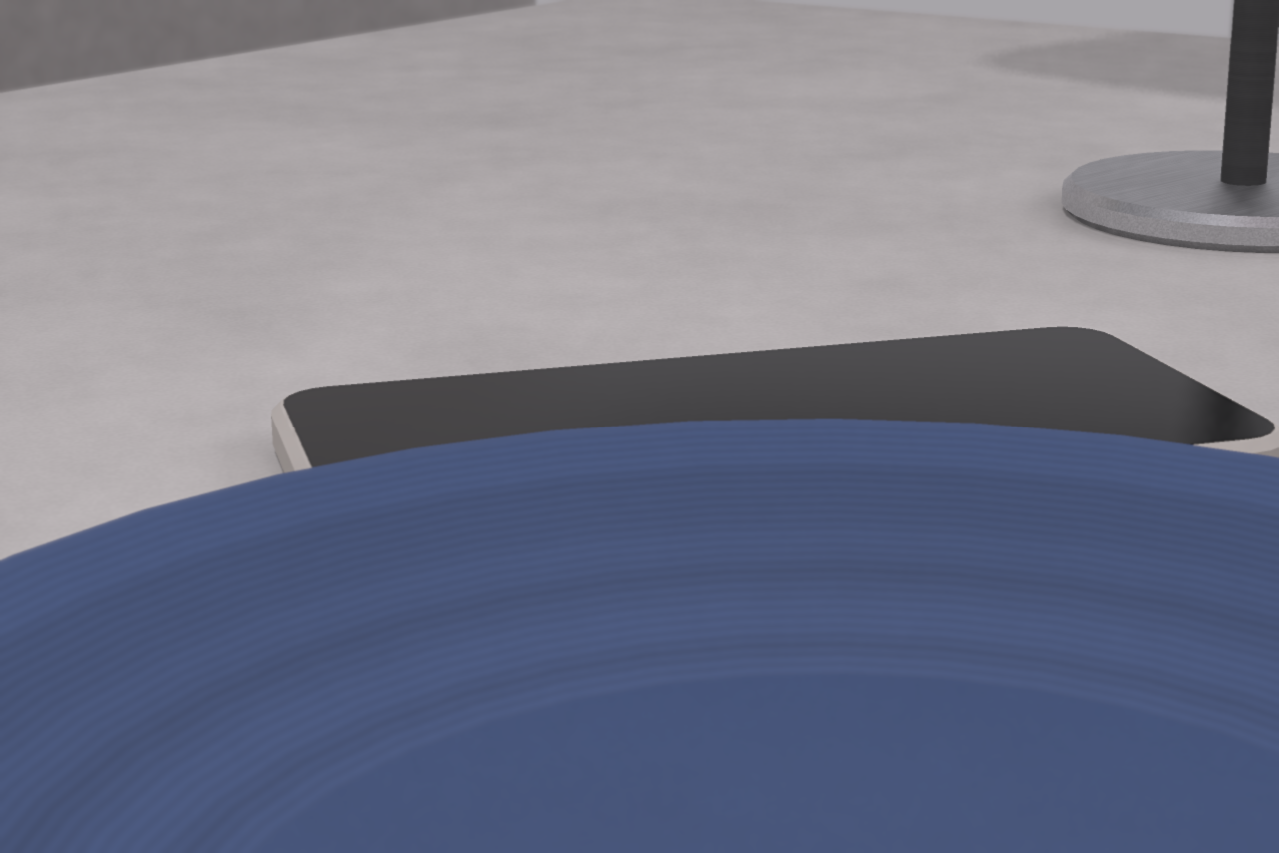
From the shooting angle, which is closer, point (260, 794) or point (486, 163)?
point (260, 794)

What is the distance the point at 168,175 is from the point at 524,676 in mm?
350

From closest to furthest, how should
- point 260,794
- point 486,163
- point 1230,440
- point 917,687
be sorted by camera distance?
point 260,794, point 917,687, point 1230,440, point 486,163

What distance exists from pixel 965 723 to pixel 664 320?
0.20m

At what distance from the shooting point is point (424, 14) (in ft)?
16.77

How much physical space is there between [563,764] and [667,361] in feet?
0.48

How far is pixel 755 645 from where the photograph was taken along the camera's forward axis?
26.9cm

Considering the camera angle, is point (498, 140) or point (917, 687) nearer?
point (917, 687)

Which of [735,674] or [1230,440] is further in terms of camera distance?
[1230,440]

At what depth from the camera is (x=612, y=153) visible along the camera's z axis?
605 millimetres

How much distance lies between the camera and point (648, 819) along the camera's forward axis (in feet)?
0.76

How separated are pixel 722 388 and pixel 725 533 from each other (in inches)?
3.20

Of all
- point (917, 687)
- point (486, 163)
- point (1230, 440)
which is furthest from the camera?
point (486, 163)

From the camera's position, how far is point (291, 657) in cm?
25.4

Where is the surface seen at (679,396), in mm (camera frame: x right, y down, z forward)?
(6, -5, 359)

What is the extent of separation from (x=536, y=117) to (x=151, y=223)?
166 mm

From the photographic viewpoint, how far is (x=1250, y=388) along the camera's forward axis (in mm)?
391

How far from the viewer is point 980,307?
44.5 centimetres

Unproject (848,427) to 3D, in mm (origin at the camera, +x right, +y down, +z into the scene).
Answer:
(28, 0, 301)

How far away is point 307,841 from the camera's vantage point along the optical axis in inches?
8.90

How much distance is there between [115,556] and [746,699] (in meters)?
0.07

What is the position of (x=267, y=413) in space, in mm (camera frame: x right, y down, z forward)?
(-63, -2, 380)

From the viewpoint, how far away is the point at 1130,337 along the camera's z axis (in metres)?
0.42
